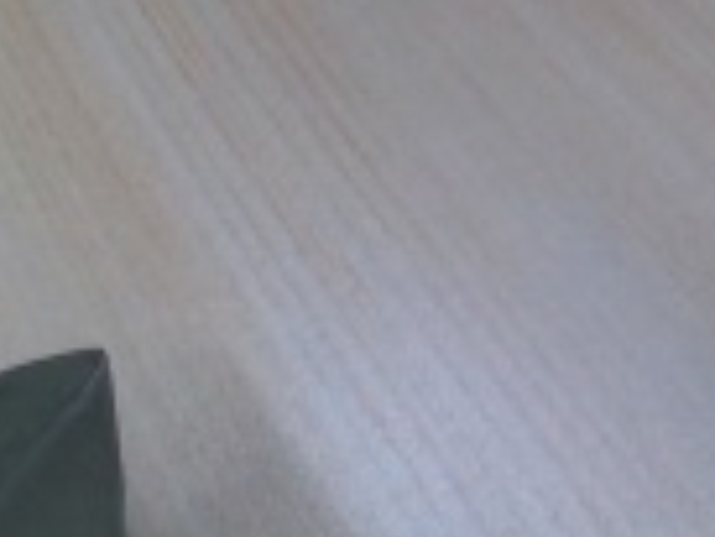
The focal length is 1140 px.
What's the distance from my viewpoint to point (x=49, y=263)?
12.3 centimeters
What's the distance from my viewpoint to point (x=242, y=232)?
12.3 centimeters
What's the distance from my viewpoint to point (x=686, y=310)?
11.3 centimeters
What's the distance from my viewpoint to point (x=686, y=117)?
12.6 centimeters
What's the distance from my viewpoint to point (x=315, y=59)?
13.5 centimeters
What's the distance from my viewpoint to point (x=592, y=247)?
11.8 centimeters
